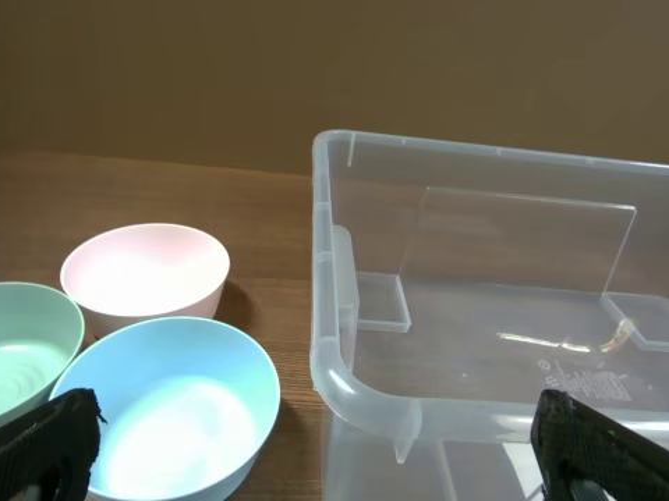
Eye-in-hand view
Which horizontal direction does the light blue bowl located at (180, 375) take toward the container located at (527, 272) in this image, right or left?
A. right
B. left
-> A. right
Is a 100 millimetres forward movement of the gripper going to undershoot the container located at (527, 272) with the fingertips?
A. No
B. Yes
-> B. Yes
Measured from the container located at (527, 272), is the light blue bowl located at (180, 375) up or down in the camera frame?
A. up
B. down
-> B. down
